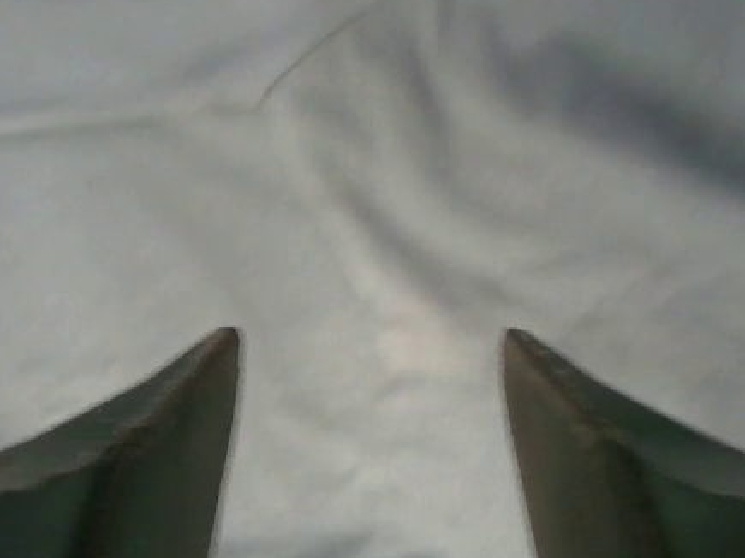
Please say distance from gripper finger tip until the cloth at (372, 105). Report lengths in centimetres.
=> roughly 10.7 cm
